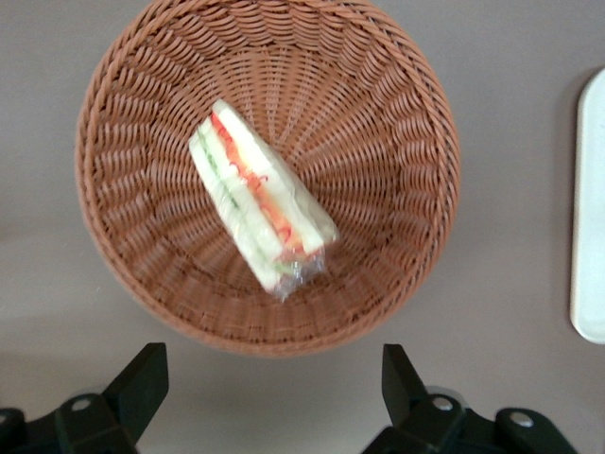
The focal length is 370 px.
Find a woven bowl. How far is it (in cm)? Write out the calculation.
Position in the image: (397, 113)
Edges: (77, 177), (458, 177)
Apparent span = 458 - 77 = 381 px
Physical span ≈ 28.9 cm
Depth = focal length × physical span / apparent span = 370 × 28.9 / 381 = 28.1 cm
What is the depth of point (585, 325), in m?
0.372
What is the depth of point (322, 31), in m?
0.264
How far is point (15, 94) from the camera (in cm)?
31.1
